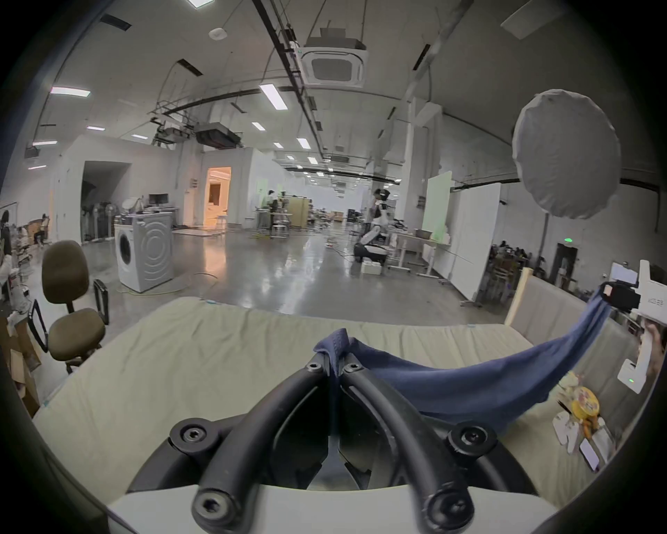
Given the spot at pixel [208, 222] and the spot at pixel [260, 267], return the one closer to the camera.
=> spot at pixel [260, 267]
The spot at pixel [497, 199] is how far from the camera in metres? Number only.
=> 1.89
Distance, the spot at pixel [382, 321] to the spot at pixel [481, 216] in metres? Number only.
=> 2.16
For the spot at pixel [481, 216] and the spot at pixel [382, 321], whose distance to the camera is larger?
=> spot at pixel [481, 216]
